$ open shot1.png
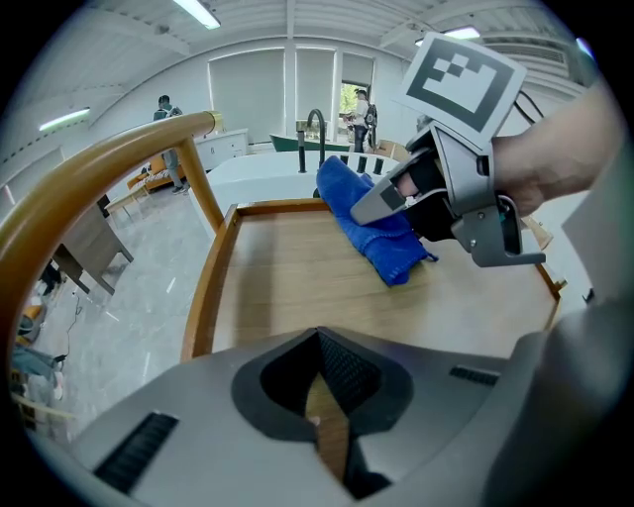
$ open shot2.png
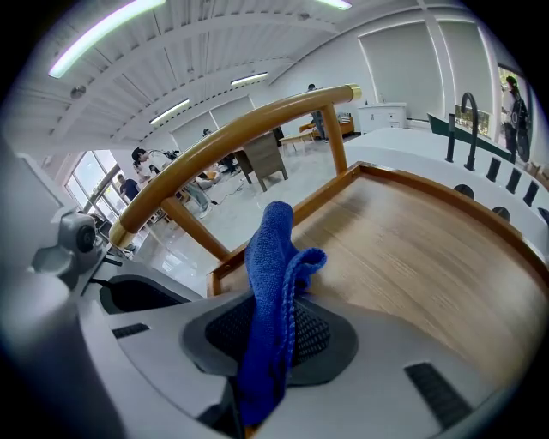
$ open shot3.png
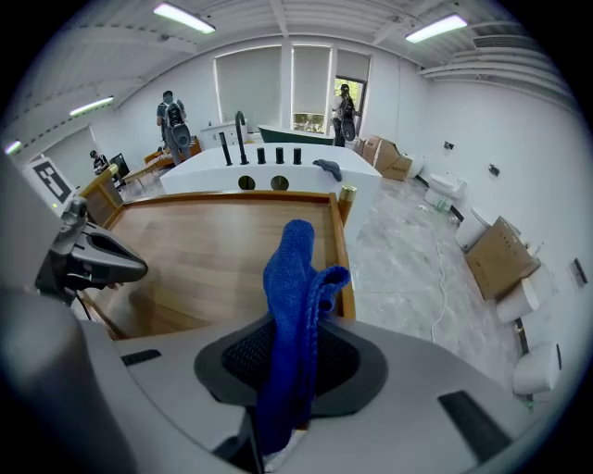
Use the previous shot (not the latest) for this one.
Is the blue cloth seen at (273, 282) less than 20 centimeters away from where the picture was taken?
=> yep
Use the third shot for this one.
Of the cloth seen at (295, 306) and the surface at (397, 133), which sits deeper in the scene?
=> My answer is the surface at (397, 133).
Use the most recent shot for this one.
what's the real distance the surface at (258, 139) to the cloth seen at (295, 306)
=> Best guess: 398.3 centimeters.
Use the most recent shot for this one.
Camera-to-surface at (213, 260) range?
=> 17.3 centimeters or so.
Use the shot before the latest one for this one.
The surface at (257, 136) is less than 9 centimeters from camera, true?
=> nope
